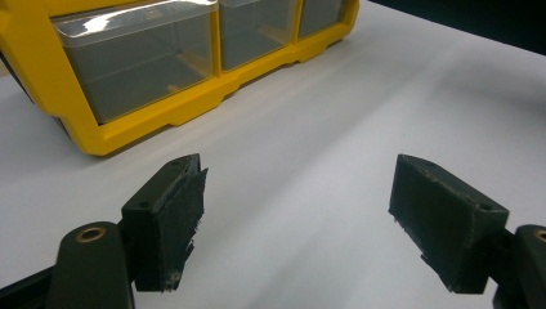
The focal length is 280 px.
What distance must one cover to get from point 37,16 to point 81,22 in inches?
0.85

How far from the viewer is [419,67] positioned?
390 mm

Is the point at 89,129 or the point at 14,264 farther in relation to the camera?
the point at 89,129

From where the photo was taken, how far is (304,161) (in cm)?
24.8

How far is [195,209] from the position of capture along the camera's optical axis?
0.298ft

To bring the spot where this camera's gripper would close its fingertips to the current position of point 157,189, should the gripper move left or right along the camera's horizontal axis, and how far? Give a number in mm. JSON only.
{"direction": "left", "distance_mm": 40}

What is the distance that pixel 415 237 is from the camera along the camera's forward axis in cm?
8.9

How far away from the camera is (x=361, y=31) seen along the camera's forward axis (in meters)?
0.458

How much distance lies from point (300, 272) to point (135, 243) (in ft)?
0.444

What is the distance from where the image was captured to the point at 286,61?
1.125ft

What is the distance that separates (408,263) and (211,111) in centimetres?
21.6

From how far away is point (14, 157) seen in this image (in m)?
0.222

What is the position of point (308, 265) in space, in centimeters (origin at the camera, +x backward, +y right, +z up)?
(-18.3, 2.3, -7.3)

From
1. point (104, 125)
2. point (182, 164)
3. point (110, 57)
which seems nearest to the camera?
point (182, 164)

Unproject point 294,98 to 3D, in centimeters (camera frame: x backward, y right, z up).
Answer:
(-31.2, 2.3, 6.3)

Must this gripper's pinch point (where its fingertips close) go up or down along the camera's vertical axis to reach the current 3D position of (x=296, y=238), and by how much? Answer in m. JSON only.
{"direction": "down", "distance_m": 0.052}

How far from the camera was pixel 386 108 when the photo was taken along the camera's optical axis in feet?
1.035

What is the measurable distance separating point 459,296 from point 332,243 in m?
0.084

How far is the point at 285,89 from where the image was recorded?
0.322 meters

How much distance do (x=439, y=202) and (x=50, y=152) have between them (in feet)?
0.903

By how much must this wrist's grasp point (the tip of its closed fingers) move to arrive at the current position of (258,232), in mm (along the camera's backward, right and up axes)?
(-83, -20, -47)

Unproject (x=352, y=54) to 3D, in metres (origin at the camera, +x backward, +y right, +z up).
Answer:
(-0.398, 0.113, 0.143)

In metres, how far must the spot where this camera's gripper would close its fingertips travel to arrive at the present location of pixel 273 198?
0.108

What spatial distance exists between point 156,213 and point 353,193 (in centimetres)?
18.8

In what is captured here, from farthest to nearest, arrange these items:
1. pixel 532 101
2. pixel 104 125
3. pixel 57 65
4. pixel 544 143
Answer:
1. pixel 532 101
2. pixel 544 143
3. pixel 104 125
4. pixel 57 65

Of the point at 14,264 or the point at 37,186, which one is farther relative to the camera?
the point at 37,186
